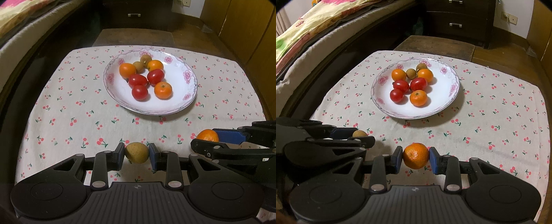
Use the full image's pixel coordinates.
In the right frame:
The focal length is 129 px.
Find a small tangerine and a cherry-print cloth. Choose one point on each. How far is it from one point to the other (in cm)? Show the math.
Small tangerine: at (416, 156), depth ≈ 13.4 cm
Cherry-print cloth: at (500, 112), depth ≈ 22.8 cm
Offset across the image ≈ 18.7 cm
Depth offset = 22.8 - 13.4 = 9.4 cm
Straight-line distance = √(offset across the image² + depth offset²) = √(18.7² + 9.4²) = 20.9 cm
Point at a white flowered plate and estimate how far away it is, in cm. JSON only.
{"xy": [436, 102], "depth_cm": 25.3}
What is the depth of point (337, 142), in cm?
11.5
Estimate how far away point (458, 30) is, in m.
0.77
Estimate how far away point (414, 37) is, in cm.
46.6
